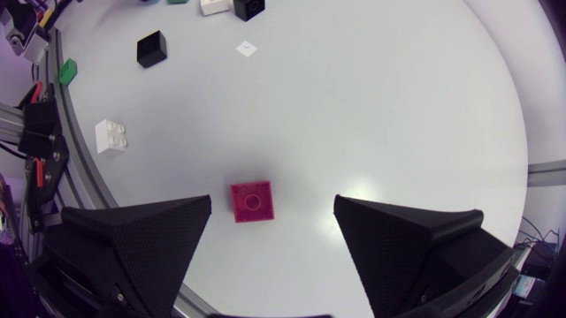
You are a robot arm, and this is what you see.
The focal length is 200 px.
One person says the lone red brick @ (252, 200) is left of the small white brick @ (111, 138) in the camera view; another says right. Which word did the correct person use: right or left?
right

If pixels are streamed from the bottom row upward, does the small white brick @ (111, 138) arrive after the lone red brick @ (252, 200)?
yes

If you traced a finger across the picture starting from its left side, would it hit the lone red brick @ (252, 200) after the small white brick @ (111, 138)?
yes

